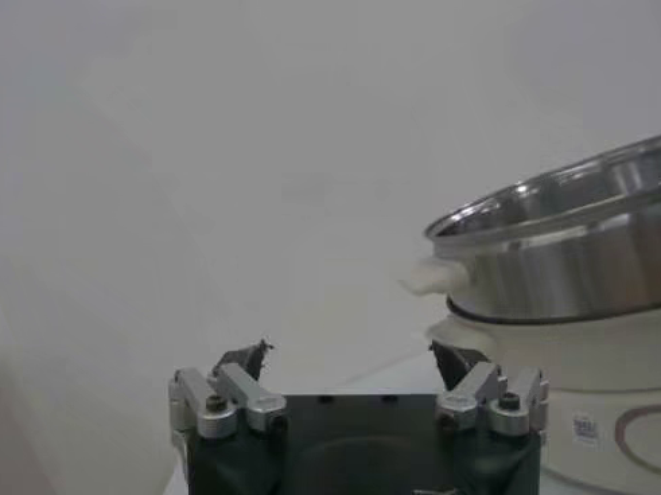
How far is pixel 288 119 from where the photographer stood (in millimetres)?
647

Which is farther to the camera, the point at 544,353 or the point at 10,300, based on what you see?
the point at 10,300

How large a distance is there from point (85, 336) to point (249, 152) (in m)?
0.367

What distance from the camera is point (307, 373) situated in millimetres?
703

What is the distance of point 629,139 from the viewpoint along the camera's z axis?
707 millimetres

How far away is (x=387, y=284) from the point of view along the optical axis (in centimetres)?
69.6

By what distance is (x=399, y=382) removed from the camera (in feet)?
2.109

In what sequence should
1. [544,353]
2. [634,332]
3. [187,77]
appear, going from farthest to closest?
[187,77] → [544,353] → [634,332]

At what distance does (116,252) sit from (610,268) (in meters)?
0.609

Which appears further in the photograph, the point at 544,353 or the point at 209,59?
the point at 209,59

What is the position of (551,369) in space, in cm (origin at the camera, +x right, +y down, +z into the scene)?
(16.0, 8.8, 32.1)

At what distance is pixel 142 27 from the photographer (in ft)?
2.003

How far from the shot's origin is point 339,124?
2.153 feet

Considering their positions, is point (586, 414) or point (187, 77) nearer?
point (586, 414)

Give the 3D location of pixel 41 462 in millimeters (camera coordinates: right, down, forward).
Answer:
(-444, 329, 667)

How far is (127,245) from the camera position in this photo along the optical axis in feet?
2.108

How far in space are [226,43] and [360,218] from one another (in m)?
0.316

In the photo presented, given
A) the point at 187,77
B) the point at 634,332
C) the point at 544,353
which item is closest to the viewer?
the point at 634,332

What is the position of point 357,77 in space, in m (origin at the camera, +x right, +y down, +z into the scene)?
(0.039, -0.250, 0.651)

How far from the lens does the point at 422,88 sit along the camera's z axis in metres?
0.664

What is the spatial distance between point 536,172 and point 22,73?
30.09 inches

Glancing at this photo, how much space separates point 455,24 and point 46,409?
0.843 metres

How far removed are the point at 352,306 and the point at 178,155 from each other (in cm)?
34.3
